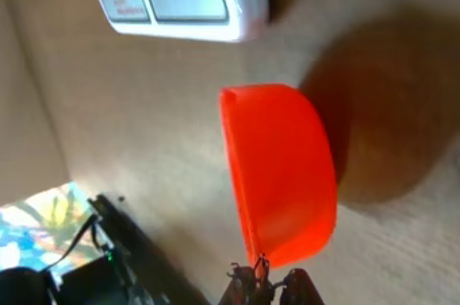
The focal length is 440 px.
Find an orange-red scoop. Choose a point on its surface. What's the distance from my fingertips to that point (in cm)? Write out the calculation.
Where the fingertips would meet: pixel (279, 291), depth ≈ 9.5 cm
Orange-red scoop: pixel (282, 170), depth ≈ 11.8 cm
Ahead = object depth - fingertip depth = 11.8 - 9.5 = 2.3 cm
Right of the fingertips ≈ 0.1 cm
Down from the fingertips ≈ -2.4 cm
Distance = √(ahead² + right² + down²) = √(2.3² + 0.1² + (-2.4)²) = 3.3 cm
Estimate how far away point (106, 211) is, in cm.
59.9
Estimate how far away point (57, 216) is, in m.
2.449
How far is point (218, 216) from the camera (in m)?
0.260
